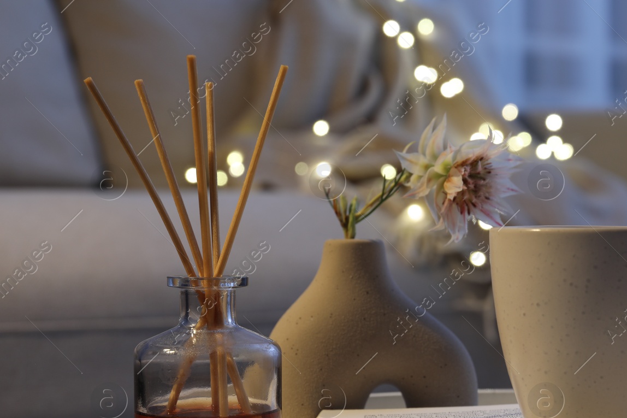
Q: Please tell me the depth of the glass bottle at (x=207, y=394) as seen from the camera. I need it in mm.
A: 539 millimeters.
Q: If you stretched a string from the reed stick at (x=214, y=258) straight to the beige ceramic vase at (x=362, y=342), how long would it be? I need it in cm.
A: 8.8 centimeters.
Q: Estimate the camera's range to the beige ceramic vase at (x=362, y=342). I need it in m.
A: 0.624 meters.
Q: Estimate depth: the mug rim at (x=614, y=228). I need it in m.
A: 0.517 meters.
